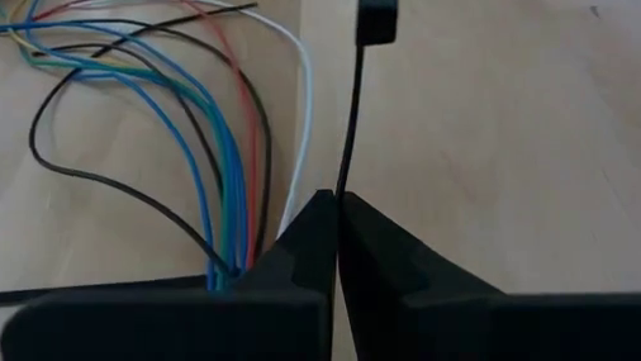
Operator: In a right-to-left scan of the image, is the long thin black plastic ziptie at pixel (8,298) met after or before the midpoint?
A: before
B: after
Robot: B
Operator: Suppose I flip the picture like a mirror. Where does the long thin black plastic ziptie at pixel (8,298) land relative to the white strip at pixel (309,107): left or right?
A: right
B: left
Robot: A
